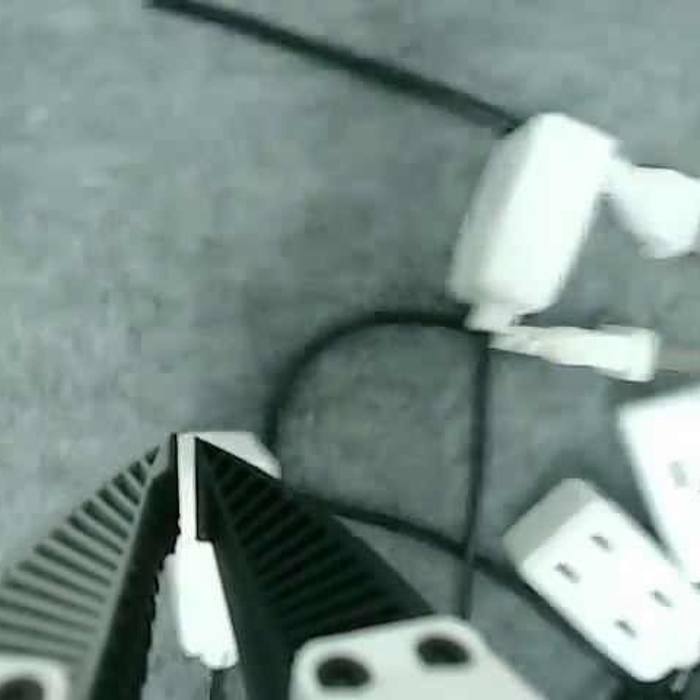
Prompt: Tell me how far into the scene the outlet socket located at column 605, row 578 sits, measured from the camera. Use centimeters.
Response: 17.4 cm

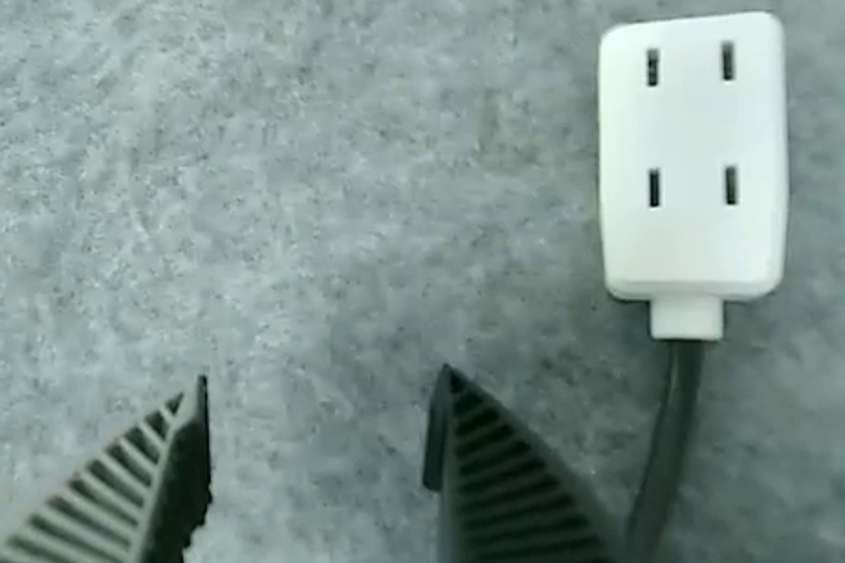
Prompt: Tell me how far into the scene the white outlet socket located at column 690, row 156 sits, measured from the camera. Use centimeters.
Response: 14.3 cm

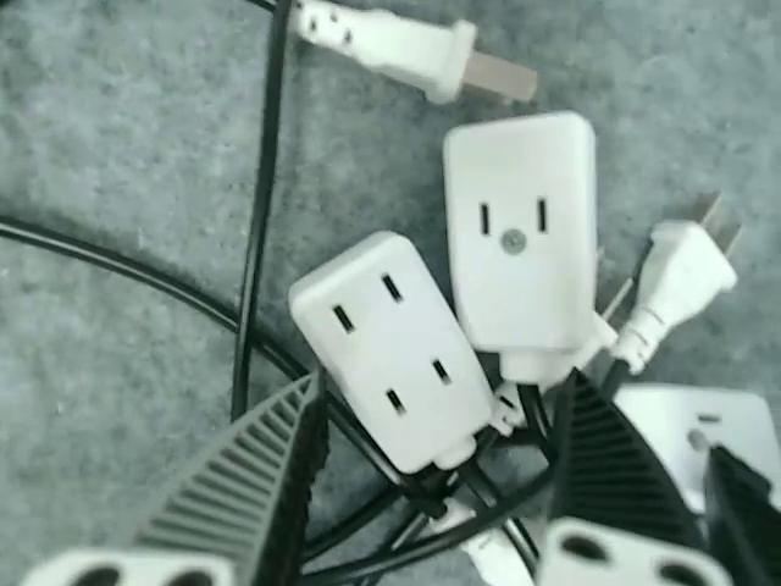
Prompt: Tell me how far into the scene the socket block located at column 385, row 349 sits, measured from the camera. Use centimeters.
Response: 11.8 cm

